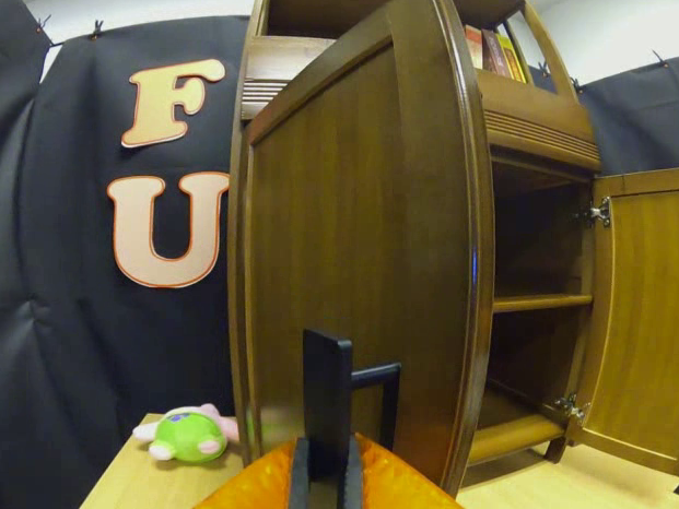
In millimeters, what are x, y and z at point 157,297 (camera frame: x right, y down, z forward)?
(-456, 118, 789)

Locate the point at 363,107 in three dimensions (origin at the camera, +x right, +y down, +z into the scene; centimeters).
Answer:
(1.5, -9.8, 18.9)

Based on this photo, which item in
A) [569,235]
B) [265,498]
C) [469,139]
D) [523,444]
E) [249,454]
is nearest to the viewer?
[265,498]

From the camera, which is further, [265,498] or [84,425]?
[84,425]

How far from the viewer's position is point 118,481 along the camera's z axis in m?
0.40

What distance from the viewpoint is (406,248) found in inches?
6.04

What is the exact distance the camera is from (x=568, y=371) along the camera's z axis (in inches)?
19.72

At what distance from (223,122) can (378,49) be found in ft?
2.49

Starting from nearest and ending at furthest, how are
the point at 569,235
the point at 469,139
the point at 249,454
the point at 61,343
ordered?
1. the point at 469,139
2. the point at 249,454
3. the point at 569,235
4. the point at 61,343

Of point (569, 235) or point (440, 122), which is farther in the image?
point (569, 235)

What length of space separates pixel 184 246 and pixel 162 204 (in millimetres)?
132

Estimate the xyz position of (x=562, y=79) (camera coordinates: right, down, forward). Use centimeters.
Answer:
(44.5, -40.5, 50.7)

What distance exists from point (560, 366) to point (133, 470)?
832 millimetres

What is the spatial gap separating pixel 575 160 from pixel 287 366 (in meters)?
0.54

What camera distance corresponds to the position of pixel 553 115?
1.471ft

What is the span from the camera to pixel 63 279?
27.35 inches

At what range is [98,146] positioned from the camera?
2.443ft

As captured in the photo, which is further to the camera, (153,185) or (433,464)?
(153,185)

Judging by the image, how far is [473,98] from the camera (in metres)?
0.12

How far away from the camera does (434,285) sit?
135 millimetres

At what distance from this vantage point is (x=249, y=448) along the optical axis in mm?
370

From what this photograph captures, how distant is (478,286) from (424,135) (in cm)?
7.6

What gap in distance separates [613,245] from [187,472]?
0.87 metres
